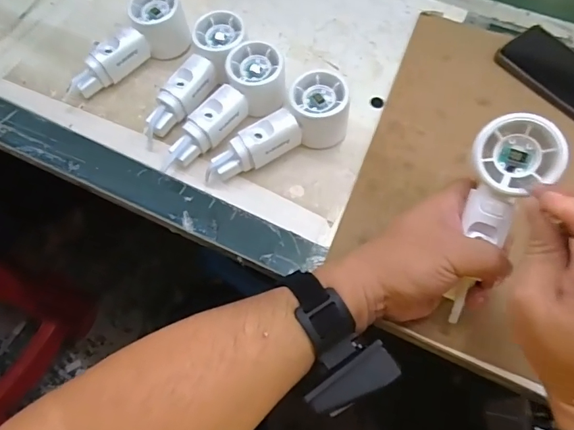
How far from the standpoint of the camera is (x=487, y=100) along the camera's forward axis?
0.484m

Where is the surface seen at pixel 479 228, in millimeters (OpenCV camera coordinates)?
(141, 9, 339)

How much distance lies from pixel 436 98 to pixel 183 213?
29.4 cm

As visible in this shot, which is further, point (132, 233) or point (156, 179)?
point (132, 233)

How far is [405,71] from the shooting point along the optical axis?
0.501 metres

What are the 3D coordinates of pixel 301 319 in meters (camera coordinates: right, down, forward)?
(0.010, 0.073, 0.324)

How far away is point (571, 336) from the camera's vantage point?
0.247 metres

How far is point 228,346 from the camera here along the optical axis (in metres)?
0.303

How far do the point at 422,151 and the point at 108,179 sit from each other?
31.8cm

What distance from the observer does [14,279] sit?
1.015 m

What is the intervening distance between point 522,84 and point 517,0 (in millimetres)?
615

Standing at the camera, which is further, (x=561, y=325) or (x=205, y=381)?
(x=205, y=381)

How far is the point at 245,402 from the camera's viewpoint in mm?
306

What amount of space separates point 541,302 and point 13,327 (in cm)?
118.4

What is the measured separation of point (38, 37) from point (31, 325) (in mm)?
841

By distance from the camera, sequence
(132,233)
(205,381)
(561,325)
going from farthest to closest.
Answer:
(132,233), (205,381), (561,325)

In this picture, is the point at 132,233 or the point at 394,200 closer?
the point at 394,200

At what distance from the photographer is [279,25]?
548 millimetres

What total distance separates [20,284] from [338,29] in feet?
3.081

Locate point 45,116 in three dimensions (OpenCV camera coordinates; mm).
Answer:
(-260, -106, 465)

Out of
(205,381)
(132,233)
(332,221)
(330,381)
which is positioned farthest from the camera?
(132,233)

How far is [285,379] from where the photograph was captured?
32.4 centimetres

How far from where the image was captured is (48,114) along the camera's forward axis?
468mm
